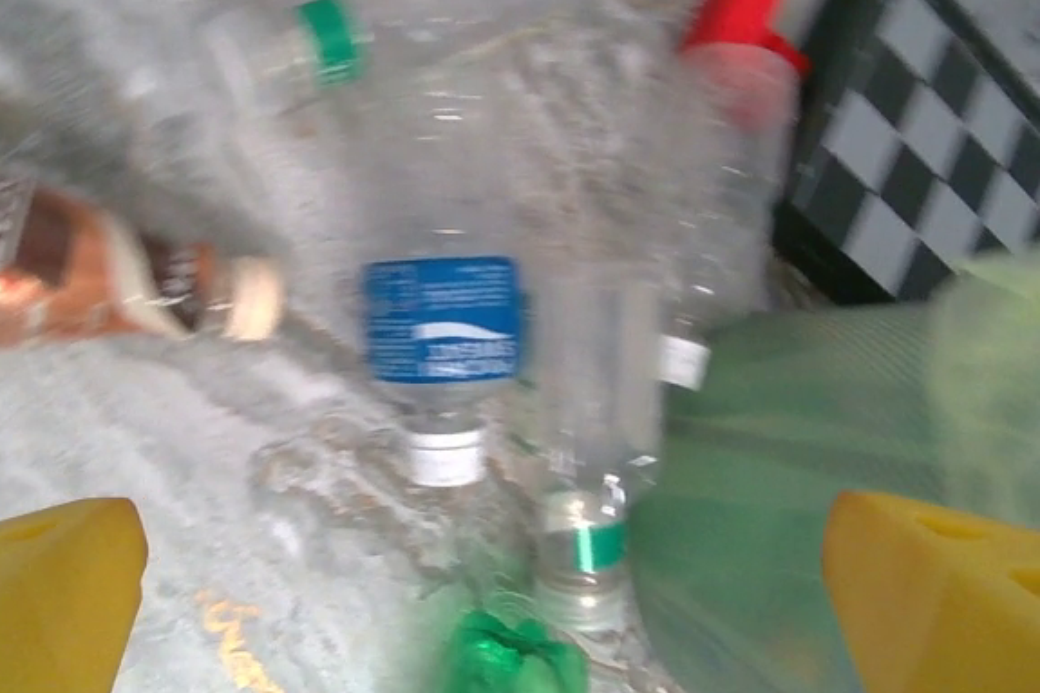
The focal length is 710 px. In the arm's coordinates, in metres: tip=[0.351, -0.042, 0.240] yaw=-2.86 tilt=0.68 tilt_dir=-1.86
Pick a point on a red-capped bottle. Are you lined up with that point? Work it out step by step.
Red-capped bottle: at (733, 69)
Going straight down, the gripper lands at: (266, 408)
Gap right in the picture ~ 0.208 m
Gap up in the picture ~ 0.160 m
Picture right, in the arm's axes = (cos(yaw), sin(yaw)) = (cos(-2.86), sin(-2.86)) = (-0.961, -0.278)
Picture up, in the arm's axes = (-sin(yaw), cos(yaw)) = (0.278, -0.961)
Move = gap right * picture right + gap up * picture up = 0.208 * (-0.961, -0.278) + 0.160 * (0.278, -0.961) = (-0.155, -0.212) m
Target = tip + move = (0.351, -0.042) + (-0.155, -0.212) = (0.196, -0.254) m
Length of the move = sqrt((-0.155)**2 + (-0.212)**2) = 0.263 m
Lined up (within 0.02 m)? 0.263 >= 0.02, so no
